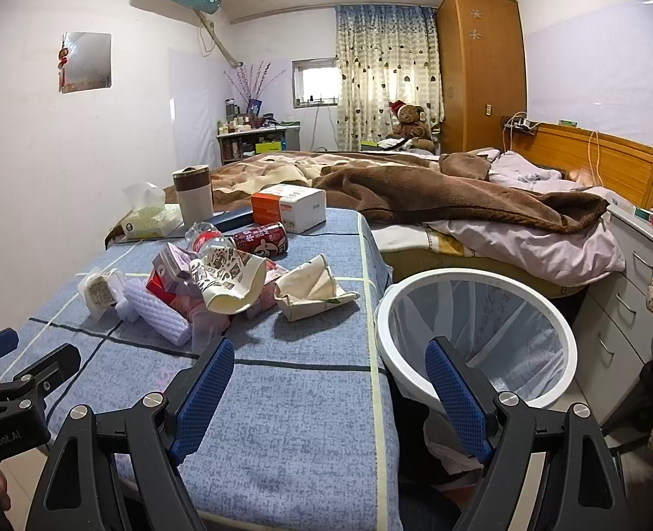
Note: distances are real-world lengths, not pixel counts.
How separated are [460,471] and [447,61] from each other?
2772mm

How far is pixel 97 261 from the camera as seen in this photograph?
0.481 meters

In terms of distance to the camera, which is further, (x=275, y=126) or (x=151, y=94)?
(x=275, y=126)

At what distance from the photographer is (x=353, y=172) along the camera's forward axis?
2.977 ft

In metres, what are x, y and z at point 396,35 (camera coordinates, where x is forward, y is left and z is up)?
(2.067, -0.678, 2.232)

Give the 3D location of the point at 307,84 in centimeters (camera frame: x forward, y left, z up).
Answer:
(253.4, 19.1, 186.0)

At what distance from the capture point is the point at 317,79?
2.497m

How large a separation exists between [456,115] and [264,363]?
93.91 inches

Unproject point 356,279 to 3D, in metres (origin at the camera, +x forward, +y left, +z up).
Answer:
(0.382, -0.040, -0.018)

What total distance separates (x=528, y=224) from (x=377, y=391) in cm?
72.3

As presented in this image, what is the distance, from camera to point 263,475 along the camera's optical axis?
0.515ft

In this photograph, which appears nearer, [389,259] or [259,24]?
[389,259]

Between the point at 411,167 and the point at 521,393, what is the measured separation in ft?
2.369

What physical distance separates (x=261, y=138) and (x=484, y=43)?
2.214m

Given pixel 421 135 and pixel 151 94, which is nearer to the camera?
pixel 151 94

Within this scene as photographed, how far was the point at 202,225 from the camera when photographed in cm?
43.9

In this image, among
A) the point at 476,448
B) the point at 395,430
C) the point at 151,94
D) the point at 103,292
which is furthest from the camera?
the point at 151,94

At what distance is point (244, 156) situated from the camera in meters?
2.536

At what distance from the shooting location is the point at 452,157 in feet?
3.660

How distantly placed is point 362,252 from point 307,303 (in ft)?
0.619

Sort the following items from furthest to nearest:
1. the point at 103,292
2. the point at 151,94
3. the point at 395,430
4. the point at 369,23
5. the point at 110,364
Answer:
the point at 369,23 > the point at 151,94 > the point at 103,292 > the point at 110,364 > the point at 395,430

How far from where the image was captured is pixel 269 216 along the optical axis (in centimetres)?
55.8

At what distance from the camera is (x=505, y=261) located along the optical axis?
0.684m
